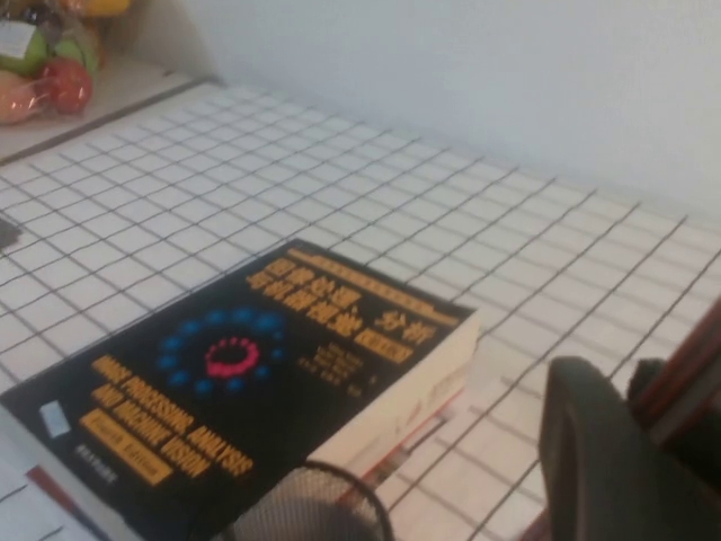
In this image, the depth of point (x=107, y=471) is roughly 15 in.
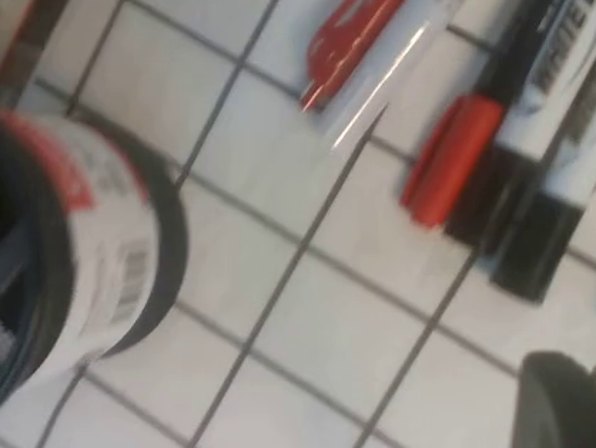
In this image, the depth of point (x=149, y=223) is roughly 10 in.
